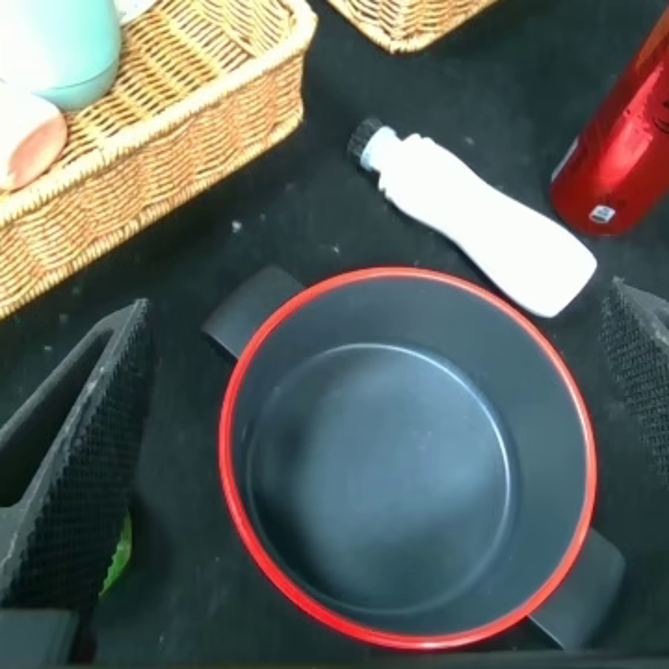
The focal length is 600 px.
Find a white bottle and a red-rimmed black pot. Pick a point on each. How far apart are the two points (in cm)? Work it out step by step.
White bottle: pixel (534, 259), depth ≈ 31.1 cm
Red-rimmed black pot: pixel (406, 435), depth ≈ 29.8 cm
Gap across the image ≈ 11.2 cm
Depth gap = 31.1 - 29.8 = 1.3 cm
Distance = √(gap across the image² + depth gap²) = √(11.2² + 1.3²) = 11.3 cm
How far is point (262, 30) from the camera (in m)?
0.343
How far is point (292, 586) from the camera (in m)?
0.208
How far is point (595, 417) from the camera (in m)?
0.314
